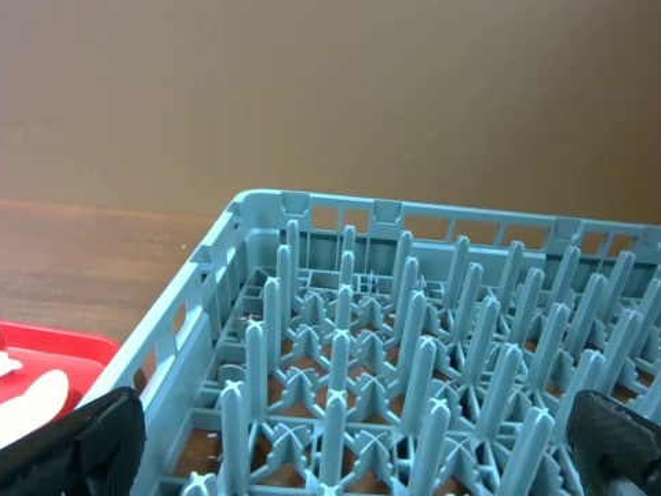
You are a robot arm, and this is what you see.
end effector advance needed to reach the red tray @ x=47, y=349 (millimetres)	214
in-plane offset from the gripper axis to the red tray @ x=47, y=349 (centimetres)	left by 24.8, down by 15.0
